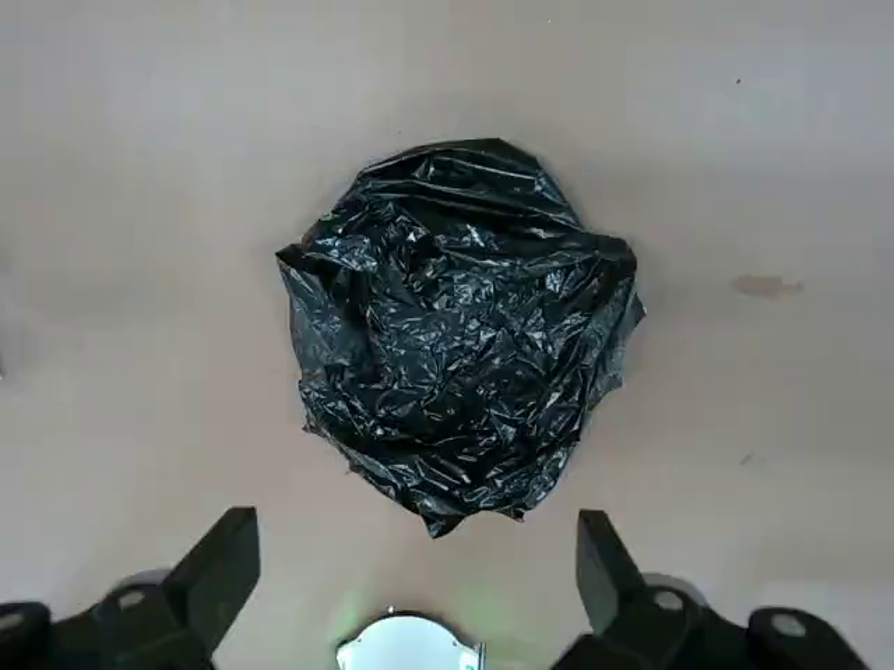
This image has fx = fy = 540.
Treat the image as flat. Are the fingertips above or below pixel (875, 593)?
above
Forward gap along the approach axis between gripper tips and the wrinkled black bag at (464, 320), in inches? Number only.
15.5
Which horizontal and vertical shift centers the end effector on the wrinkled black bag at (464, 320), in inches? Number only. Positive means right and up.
0.6, 0.9
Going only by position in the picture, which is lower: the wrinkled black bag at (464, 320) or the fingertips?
the fingertips
